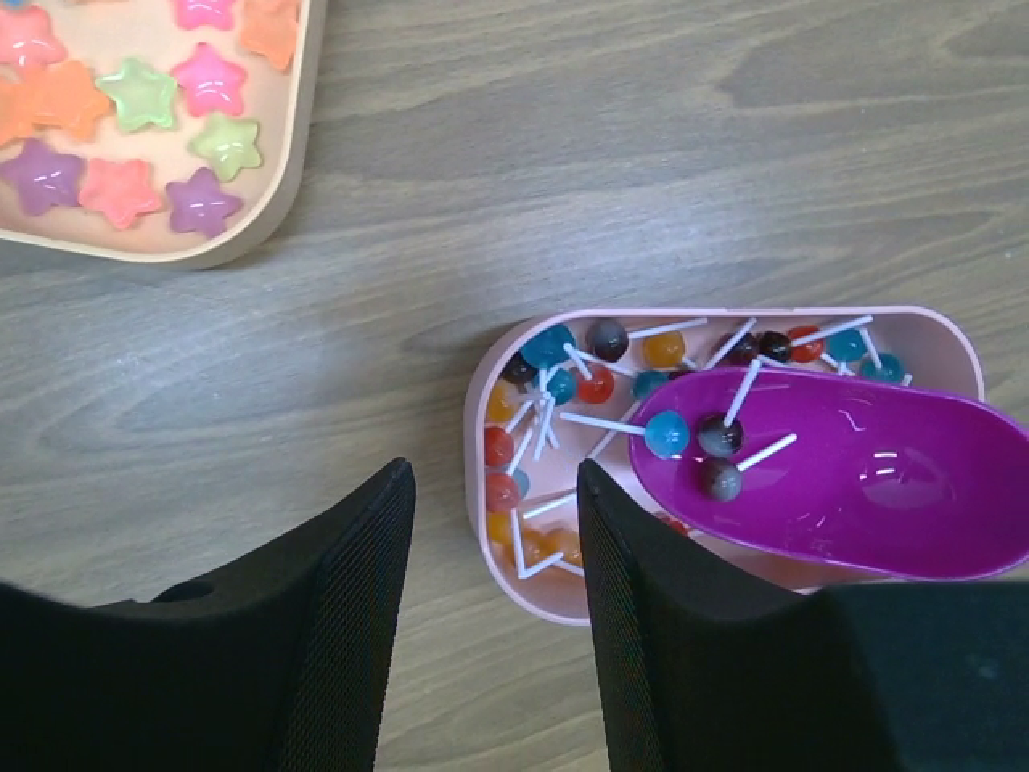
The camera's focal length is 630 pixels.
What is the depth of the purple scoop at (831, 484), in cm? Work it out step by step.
Actual span ≈ 5.9 cm
Edge pixels: (818, 560), (850, 378)
Span in pixels = √((850 − 818)² + (560 − 378)²) = 185 px
Distance = focal length × actual span / span in pixels = 630 × 5.9 / 185 = 20.1 cm
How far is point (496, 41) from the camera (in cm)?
22.0
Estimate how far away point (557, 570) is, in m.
0.227
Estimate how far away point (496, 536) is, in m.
0.213
